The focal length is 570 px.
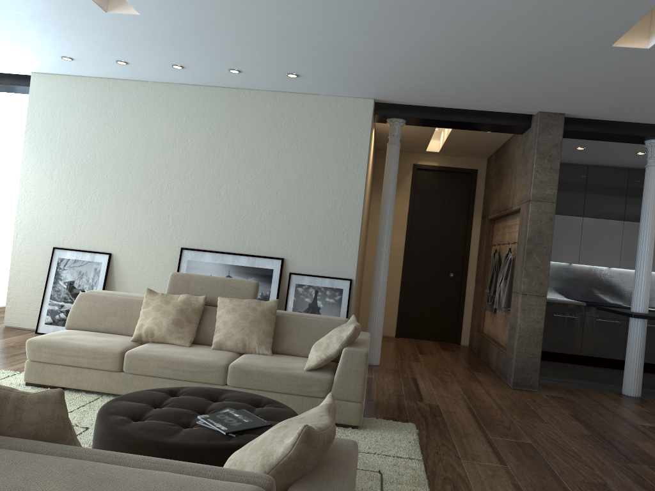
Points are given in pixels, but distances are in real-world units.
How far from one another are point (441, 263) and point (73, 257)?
542 cm

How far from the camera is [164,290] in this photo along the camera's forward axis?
6.44 m

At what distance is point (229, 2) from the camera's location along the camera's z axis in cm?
414

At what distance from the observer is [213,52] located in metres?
5.27

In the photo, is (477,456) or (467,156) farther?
(467,156)

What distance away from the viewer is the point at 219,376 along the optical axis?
4113 millimetres

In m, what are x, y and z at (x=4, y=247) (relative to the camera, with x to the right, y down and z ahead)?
(-4.83, 0.03, 8.49)

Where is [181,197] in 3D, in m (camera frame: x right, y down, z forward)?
(-1.66, -0.55, 6.45)

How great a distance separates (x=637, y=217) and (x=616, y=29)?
5454 millimetres

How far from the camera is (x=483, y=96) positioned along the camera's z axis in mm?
5769

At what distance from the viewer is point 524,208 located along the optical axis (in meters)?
6.33

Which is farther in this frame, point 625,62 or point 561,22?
point 625,62

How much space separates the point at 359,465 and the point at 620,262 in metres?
6.80

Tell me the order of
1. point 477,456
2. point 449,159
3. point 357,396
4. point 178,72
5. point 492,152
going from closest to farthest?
point 477,456 < point 357,396 < point 178,72 < point 492,152 < point 449,159

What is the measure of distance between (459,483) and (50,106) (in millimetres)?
6007

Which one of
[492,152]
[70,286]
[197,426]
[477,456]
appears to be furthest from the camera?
[492,152]

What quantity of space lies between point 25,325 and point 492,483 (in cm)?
555

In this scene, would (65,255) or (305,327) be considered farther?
(65,255)

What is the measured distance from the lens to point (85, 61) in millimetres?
5978

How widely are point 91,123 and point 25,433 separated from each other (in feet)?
18.8

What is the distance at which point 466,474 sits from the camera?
11.3 feet

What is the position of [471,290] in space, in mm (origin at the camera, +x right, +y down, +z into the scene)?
(2288, 715, 8998)

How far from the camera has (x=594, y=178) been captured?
863 centimetres
